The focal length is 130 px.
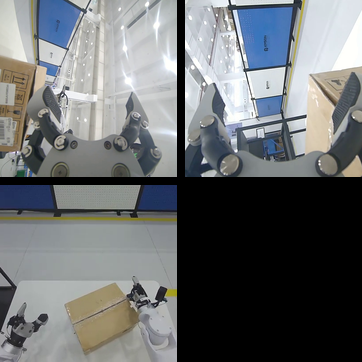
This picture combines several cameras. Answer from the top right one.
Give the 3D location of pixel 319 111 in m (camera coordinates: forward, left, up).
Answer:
(0.205, -0.070, -0.037)

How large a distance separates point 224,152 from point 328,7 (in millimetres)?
1722

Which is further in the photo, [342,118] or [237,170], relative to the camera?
[342,118]

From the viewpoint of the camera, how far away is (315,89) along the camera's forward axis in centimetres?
20.3

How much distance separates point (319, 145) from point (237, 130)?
836 mm

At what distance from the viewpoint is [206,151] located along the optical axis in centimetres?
7.5

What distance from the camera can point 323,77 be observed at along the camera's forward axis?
20.3cm

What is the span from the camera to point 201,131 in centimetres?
8.6

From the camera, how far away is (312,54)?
202.8 cm

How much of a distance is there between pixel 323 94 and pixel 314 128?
0.085 m

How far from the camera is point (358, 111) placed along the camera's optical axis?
0.073m

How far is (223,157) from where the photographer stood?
71mm

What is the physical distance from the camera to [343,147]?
6.6 centimetres

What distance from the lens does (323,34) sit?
5.229 ft

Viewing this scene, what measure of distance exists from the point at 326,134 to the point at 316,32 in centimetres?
186.6

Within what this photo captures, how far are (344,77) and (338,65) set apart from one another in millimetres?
212

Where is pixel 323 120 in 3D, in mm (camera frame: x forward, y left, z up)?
(197, -73, -49)

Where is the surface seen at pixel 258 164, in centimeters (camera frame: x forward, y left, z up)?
(6.2, 0.6, -3.3)

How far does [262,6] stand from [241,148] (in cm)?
201.6
